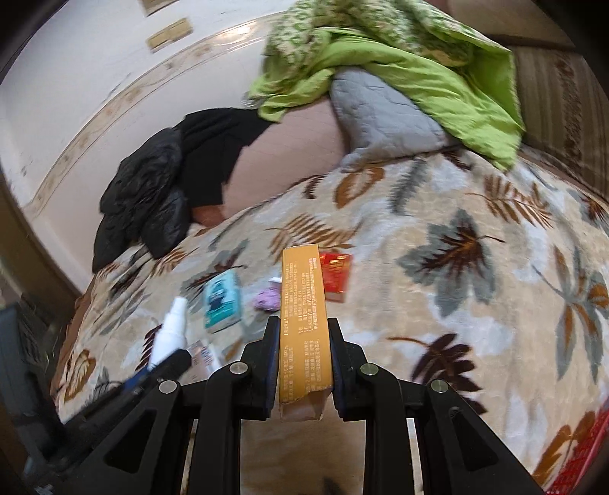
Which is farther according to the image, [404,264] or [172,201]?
[172,201]

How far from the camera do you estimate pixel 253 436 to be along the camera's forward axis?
0.164 meters

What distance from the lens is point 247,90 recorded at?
662mm

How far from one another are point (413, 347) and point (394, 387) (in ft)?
0.459

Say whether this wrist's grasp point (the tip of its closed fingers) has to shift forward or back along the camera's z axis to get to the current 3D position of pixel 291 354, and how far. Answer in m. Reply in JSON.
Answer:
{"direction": "back", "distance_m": 0.036}

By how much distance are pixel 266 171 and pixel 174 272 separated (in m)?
0.335

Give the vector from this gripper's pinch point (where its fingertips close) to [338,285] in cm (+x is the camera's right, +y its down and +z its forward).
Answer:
(4.1, -1.3, 12.0)

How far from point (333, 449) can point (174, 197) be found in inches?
24.14

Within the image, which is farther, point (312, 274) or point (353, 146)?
point (353, 146)

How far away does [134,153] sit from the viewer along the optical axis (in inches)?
21.93

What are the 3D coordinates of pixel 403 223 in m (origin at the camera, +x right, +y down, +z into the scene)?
(0.139, -0.054, 0.290)

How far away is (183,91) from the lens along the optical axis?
23.44 inches

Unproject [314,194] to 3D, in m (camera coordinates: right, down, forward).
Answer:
(0.030, -0.145, 0.478)

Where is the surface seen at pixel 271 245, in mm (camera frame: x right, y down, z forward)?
(-47, -29, 385)

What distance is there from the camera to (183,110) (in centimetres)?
64.0

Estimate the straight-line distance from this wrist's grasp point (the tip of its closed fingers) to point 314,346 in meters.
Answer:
0.034

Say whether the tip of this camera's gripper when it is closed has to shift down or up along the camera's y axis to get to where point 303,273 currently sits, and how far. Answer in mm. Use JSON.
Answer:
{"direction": "up", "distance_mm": 30}

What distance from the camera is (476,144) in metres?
0.339

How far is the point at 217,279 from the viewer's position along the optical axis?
0.309 meters

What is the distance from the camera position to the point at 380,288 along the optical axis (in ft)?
0.795

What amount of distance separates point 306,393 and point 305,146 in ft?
1.944

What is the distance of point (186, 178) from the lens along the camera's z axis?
54.9 cm

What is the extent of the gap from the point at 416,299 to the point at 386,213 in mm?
153

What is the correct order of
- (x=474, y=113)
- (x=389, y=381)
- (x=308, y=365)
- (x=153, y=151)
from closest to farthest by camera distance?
(x=389, y=381)
(x=308, y=365)
(x=474, y=113)
(x=153, y=151)

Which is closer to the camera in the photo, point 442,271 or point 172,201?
point 442,271

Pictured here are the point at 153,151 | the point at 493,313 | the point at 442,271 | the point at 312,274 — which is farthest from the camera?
the point at 153,151

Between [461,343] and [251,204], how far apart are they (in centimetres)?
55.7
